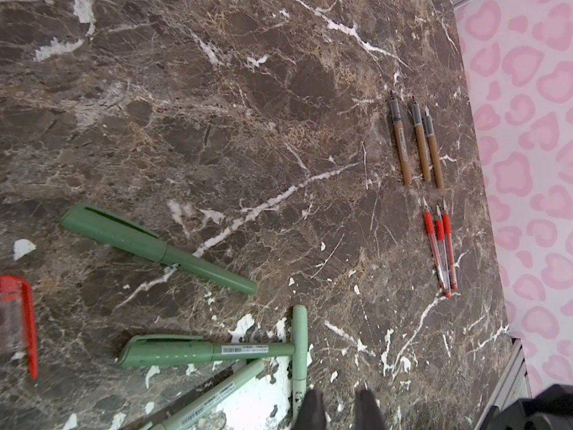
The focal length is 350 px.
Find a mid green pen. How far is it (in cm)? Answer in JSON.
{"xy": [92, 222], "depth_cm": 20.5}
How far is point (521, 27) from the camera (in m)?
0.70
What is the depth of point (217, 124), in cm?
28.7
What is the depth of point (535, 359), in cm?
80.8
